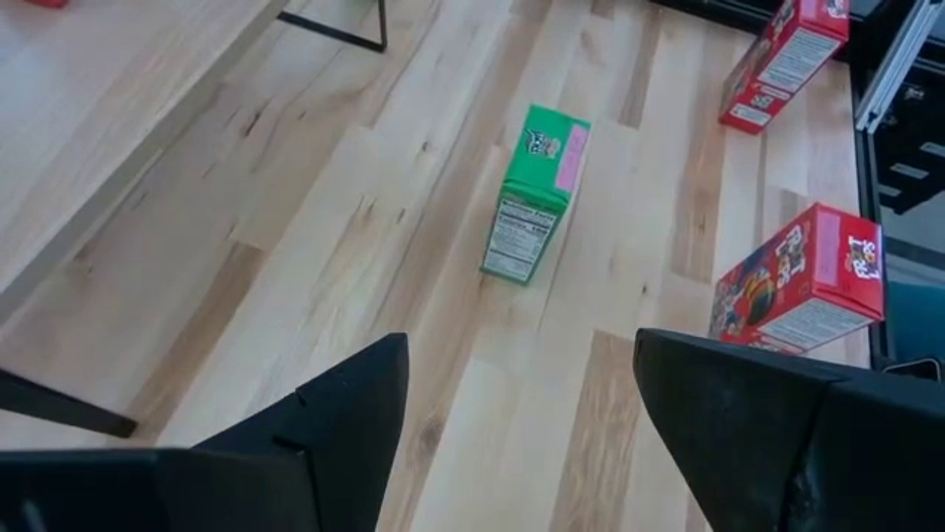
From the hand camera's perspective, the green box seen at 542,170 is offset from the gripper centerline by 13 millimeters up.
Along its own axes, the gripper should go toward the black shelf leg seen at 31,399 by 274 millimeters to the left and 112 millimeters down.
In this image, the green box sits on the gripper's right.
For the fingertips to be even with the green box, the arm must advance 198 millimeters.
